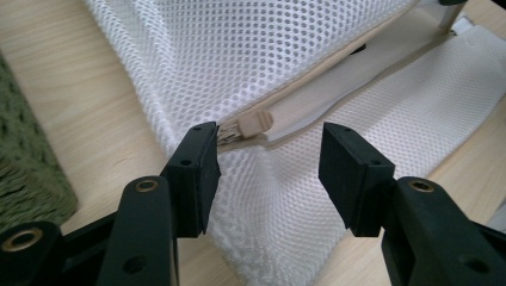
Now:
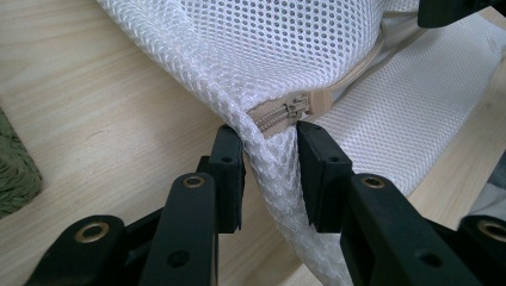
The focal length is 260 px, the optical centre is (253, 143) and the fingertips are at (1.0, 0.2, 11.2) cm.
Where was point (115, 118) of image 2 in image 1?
[136, 147]
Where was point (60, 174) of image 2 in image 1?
[91, 196]
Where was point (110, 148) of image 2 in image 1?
[132, 173]
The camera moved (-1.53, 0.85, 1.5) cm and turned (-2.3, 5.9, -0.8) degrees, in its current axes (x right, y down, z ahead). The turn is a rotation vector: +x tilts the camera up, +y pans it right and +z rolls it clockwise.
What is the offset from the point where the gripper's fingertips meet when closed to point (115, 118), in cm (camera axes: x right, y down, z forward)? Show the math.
Match in image 1: (136, 147)
Lens distortion: small
With the camera's turn undone = (136, 147) rotated by (2.3, -5.9, 0.8) degrees = (102, 135)
Parallax in y = 135 − 118 = 17 px
Pixels from centre = 135 − 143 = -8 px
Depth = (focal length × move down − pixels from centre × move ahead) ÷ parallax = (260 × 0.85 − (-8) × 1.5) ÷ 17 = (221 − (-12)) ÷ 17 = 233 ÷ 17 = 13.7 cm
Right of the camera = (x − centre x) × depth ÷ focal length = (115 − 253) × 13.7 ÷ 260 = -7.3 cm
Down from the camera = (y − centre y) × depth ÷ focal length = (118 − 143) × 13.7 ÷ 260 = -1.3 cm
From the fingertips = (right, down, depth) − fingertips = (-7.3, -1.3, 13.7) − (1.0, 0.2, 11.2) = (-8.3, -1.5, 2.5) cm
Between the fingers? no
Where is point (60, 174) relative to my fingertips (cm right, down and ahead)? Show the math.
Match in image 1: (91, 196)
Lens distortion: small
With the camera's turn undone = (91, 196) rotated by (2.3, -5.9, 0.8) degrees = (52, 186)
Parallax in y = 186 − 174 = 12 px
Pixels from centre = 186 − 143 = 43 px
Depth = (focal length × move down − pixels from centre × move ahead) ÷ parallax = (260 × 0.85 − 43 × 1.5) ÷ 12 = (221 − 64.5) ÷ 12 = 156.5 ÷ 12 = 13.0 cm
Right of the camera ≈ -9.8 cm
Down from the camera ≈ 1.6 cm
From the fingertips = (right, down, depth) − fingertips = (-9.8, 1.6, 13.0) − (1.0, 0.2, 11.2) = (-10.8, 1.4, 1.8) cm
Between the fingers? no
